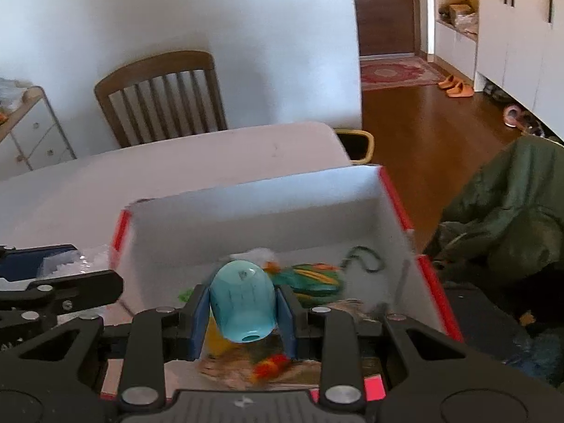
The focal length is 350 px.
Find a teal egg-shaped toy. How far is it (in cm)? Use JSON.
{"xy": [241, 291], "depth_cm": 13.7}
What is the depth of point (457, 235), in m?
0.661
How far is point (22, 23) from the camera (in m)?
1.018
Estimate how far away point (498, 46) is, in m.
1.562
